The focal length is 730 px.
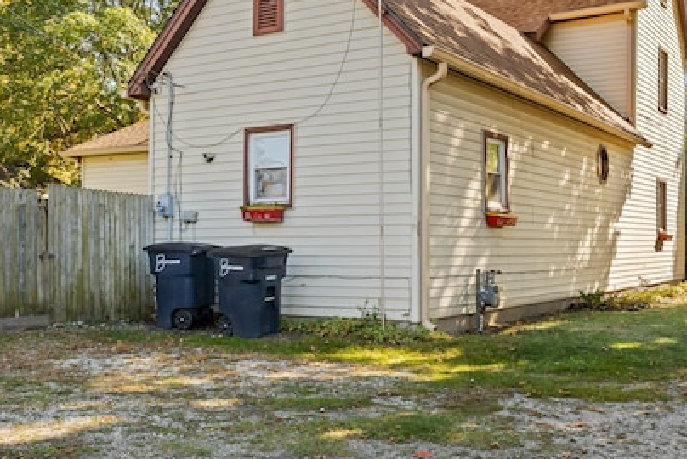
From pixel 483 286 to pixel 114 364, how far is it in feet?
17.4

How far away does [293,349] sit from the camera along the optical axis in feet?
30.4

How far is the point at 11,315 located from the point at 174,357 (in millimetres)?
3166

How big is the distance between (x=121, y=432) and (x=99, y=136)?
17496 mm

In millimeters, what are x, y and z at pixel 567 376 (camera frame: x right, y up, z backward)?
(2312, -1518, -7443)

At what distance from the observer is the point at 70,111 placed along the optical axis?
21308 mm

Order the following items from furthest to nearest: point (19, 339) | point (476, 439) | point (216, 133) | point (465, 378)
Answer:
point (216, 133) → point (19, 339) → point (465, 378) → point (476, 439)

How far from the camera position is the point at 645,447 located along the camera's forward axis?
493cm

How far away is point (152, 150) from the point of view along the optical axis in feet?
42.0

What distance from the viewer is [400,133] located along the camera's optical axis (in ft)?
32.8

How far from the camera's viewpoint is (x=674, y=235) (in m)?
19.0

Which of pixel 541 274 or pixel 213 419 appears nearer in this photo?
pixel 213 419

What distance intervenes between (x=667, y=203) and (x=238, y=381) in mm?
15009

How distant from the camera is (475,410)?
6.01 meters

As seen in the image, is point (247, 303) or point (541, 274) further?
point (541, 274)

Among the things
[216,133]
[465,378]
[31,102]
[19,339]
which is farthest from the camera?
[31,102]

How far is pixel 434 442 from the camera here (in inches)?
200

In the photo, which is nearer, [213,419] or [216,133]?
[213,419]

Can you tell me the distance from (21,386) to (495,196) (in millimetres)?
7345

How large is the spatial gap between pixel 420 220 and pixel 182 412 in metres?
4.67

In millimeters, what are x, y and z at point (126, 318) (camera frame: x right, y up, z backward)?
(-3473, -1431, -12035)

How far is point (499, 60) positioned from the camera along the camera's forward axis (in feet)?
37.9

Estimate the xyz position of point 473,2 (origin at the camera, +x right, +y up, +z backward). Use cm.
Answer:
(332, 578, -1824)
